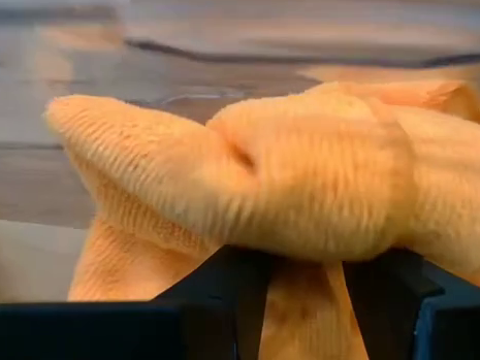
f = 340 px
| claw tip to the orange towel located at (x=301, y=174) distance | 4.0 cm |
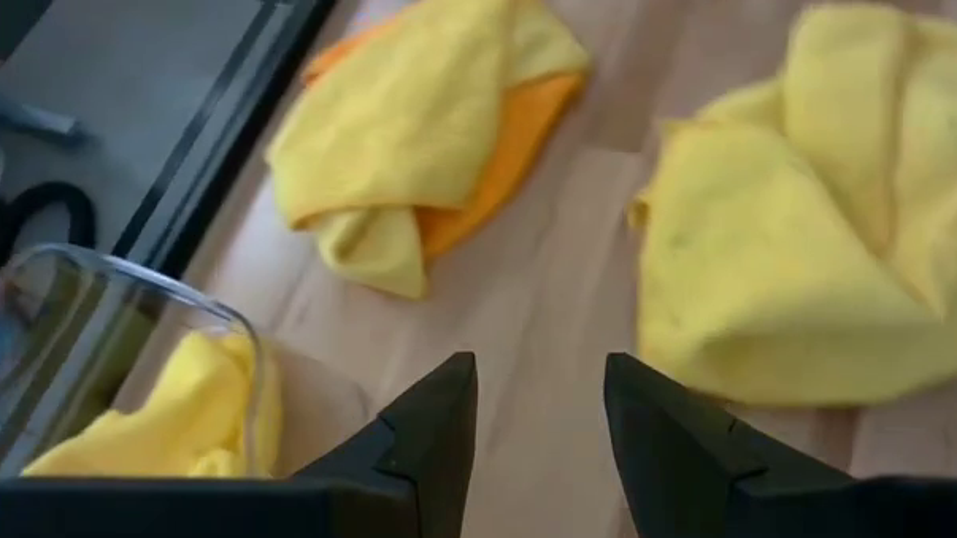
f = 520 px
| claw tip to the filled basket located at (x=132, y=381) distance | 34.4 cm |
